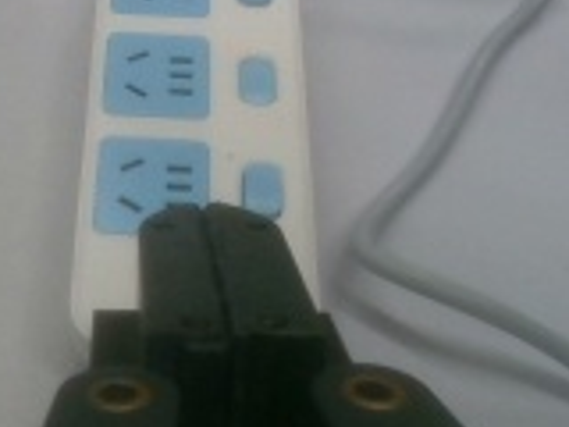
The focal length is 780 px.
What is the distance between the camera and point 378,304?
0.856 ft

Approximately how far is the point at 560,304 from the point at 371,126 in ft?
0.284

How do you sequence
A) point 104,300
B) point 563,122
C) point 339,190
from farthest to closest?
point 563,122 > point 339,190 > point 104,300

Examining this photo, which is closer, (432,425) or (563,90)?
(432,425)

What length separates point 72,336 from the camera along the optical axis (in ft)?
0.764

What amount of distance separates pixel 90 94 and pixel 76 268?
60 millimetres

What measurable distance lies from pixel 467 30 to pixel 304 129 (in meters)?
0.107

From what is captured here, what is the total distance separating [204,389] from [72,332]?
0.470 ft

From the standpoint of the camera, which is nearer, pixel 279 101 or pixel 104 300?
pixel 104 300

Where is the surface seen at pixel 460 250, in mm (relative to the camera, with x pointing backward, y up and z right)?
(-276, -13, 57)

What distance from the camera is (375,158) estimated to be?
0.287m

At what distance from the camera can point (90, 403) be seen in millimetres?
70

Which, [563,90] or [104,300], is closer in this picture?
[104,300]

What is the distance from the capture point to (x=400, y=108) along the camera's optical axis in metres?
0.299

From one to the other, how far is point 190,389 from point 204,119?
0.172 m

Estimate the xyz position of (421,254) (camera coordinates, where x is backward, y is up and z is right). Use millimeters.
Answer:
(-272, -14, 44)

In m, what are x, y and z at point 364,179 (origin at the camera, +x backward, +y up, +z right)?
(-0.282, 0.012, 0.026)

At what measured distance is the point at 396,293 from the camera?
264mm

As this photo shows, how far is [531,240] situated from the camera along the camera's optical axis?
28.4cm

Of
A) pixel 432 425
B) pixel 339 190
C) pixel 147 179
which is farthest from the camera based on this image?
pixel 339 190

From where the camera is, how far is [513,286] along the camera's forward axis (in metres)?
0.274

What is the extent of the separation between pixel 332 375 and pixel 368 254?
18.8 centimetres

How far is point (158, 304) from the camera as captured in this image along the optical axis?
87 mm
